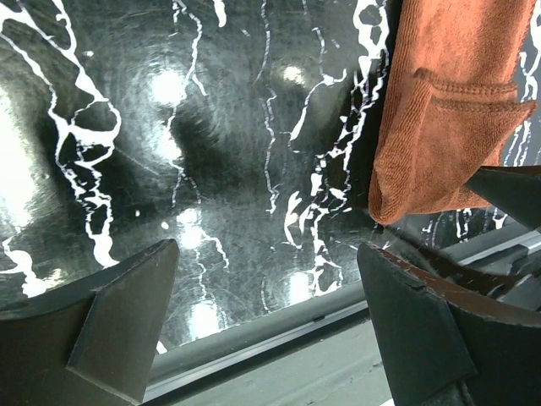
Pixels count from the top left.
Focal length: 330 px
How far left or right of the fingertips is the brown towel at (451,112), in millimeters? right: 122 millimeters
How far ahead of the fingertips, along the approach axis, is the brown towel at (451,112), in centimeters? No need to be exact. ~11 centimeters
